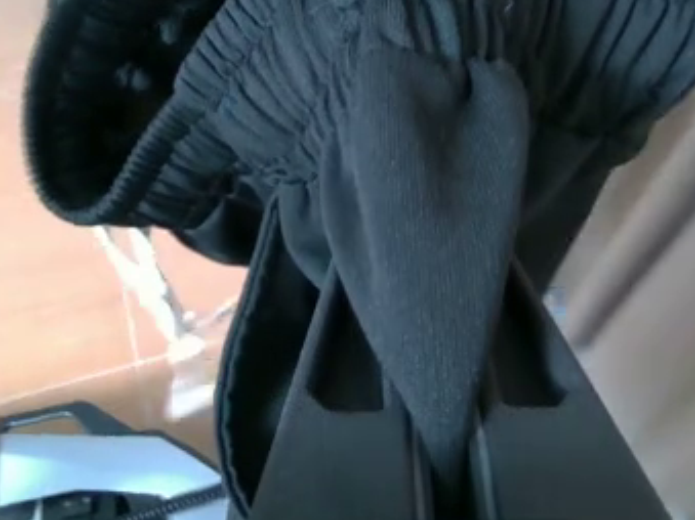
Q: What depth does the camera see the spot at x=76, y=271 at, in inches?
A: 53.8 in
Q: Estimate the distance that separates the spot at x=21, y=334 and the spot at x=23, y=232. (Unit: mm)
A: 240 mm
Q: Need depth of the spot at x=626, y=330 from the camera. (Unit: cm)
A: 113.7 cm
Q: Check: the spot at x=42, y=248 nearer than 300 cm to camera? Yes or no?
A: yes
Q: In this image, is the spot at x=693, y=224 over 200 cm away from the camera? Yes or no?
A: no
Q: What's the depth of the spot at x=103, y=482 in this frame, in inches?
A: 36.3 in
